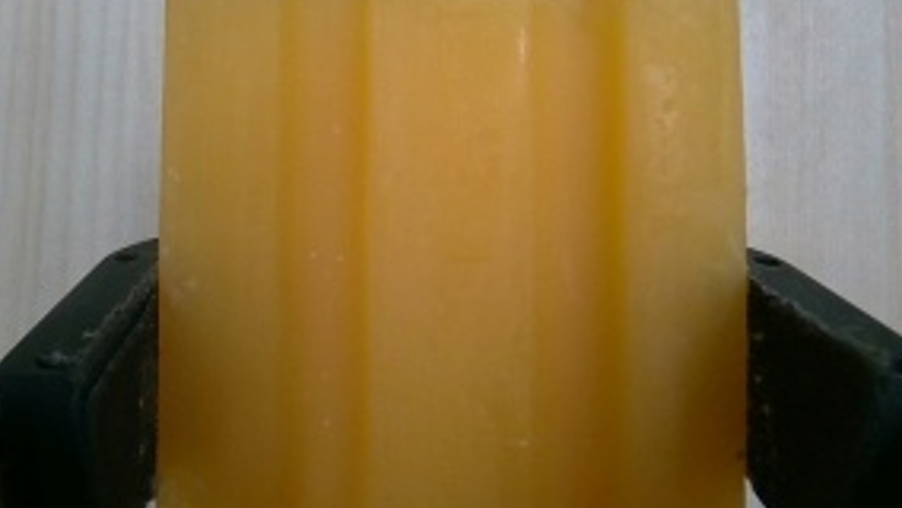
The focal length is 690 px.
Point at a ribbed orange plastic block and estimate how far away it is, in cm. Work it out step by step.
Location: (449, 296)
Edge pixels: (160, 288), (744, 288)
Apparent size = 744 - 160 = 584 px
True size ~ 6.6 cm
Distance = focal length * true size / apparent size = 690 * 6.6 / 584 = 7.8 cm
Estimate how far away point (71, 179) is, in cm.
17.1
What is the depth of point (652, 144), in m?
0.076
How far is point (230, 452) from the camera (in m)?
0.077
